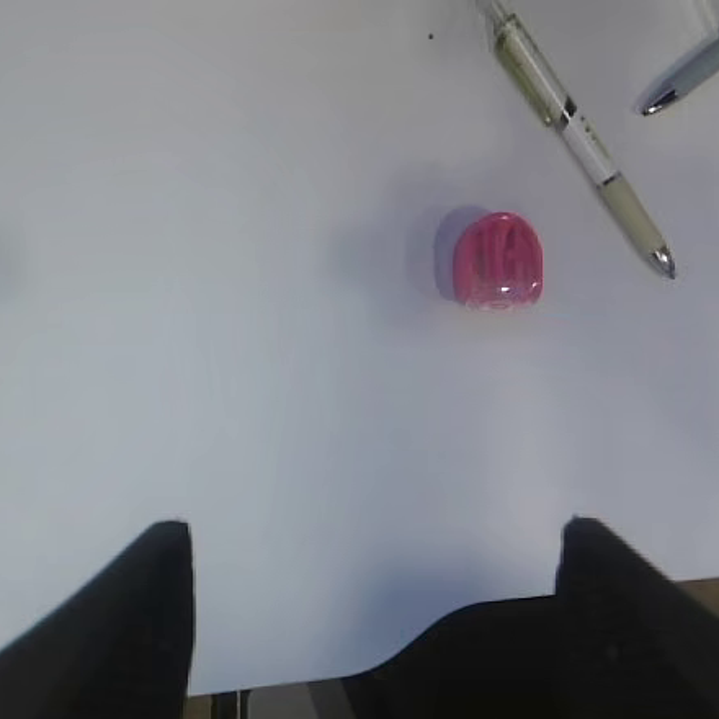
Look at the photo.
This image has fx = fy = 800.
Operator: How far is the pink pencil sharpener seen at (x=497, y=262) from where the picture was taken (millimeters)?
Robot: 344
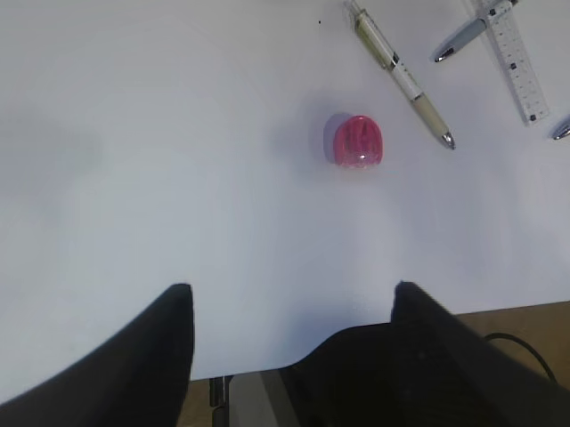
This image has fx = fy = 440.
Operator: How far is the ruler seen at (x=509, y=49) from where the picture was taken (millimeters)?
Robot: 389
